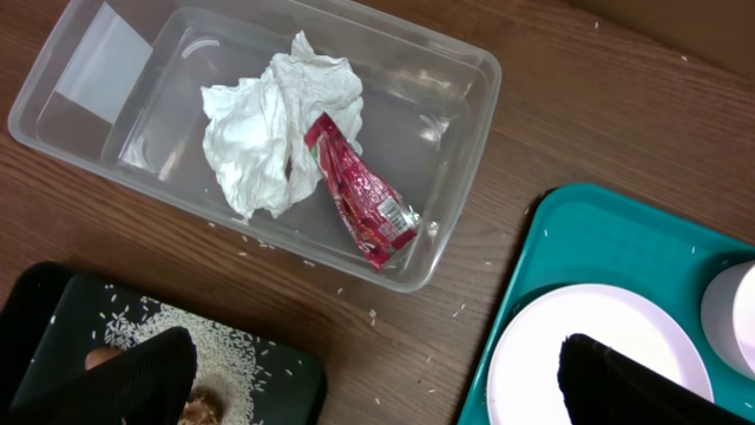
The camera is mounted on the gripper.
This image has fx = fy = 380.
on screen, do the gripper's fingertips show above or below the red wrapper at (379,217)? below
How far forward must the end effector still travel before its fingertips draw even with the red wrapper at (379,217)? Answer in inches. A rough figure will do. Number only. 9
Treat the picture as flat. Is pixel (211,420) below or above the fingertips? below
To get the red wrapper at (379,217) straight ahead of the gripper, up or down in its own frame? down
